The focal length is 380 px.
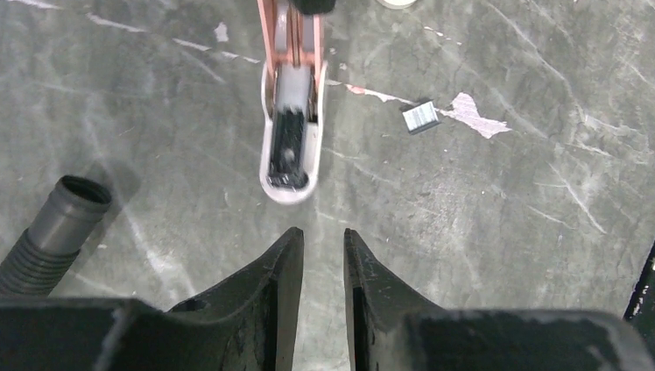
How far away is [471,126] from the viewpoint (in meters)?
0.19

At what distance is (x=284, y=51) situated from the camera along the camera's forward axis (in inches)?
6.27

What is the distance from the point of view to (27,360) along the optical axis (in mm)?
32

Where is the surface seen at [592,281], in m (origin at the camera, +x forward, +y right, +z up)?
(0.209, 0.151, -0.055)

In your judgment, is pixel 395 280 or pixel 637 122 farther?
pixel 637 122

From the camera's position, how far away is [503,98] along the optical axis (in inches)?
7.53

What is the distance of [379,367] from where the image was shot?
51 mm

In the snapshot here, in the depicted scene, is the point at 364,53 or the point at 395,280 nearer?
the point at 395,280

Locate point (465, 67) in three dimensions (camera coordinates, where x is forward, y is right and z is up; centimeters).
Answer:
(18.8, 6.9, 5.9)

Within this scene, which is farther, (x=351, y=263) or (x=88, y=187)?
(x=88, y=187)

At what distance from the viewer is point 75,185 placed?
7.12 inches

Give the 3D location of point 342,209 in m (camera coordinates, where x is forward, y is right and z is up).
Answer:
(0.199, 0.008, -0.012)

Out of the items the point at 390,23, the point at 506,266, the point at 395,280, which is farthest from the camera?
the point at 506,266

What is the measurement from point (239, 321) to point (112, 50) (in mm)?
174

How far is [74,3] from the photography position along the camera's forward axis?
180mm

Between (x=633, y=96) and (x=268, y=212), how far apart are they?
201mm

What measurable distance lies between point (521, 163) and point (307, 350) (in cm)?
15.5

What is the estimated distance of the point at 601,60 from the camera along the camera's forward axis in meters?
0.19

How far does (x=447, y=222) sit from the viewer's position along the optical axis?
0.20 metres

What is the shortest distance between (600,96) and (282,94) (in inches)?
6.46

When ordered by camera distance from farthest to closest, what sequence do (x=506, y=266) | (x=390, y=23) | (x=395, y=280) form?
(x=506, y=266) → (x=390, y=23) → (x=395, y=280)

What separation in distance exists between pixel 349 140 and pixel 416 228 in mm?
59

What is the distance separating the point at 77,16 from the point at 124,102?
0.04 m
